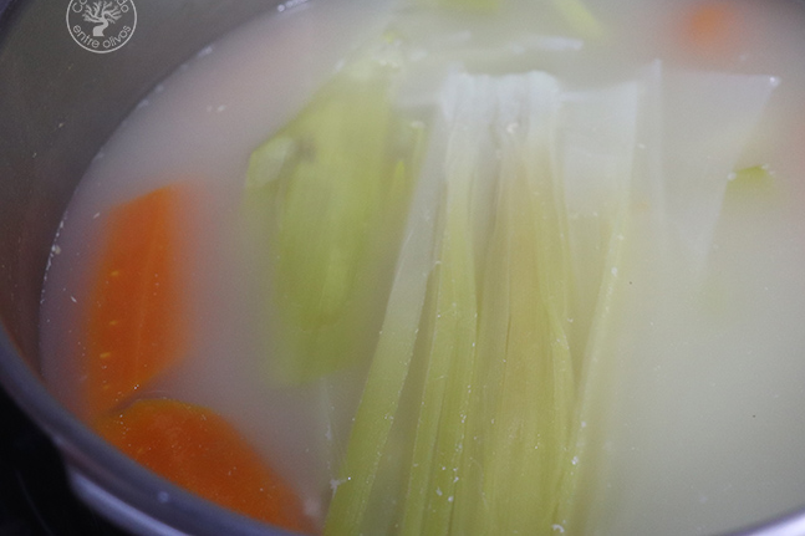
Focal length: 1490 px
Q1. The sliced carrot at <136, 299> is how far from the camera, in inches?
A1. Approximately 12.4 in

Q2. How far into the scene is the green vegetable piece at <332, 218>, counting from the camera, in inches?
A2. Approximately 12.8 in

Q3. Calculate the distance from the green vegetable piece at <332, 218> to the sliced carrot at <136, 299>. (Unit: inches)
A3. Approximately 1.8 in

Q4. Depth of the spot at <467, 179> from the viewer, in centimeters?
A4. Approximately 33.0 cm

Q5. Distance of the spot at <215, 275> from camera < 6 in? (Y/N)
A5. N

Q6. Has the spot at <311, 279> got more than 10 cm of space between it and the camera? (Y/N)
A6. Y

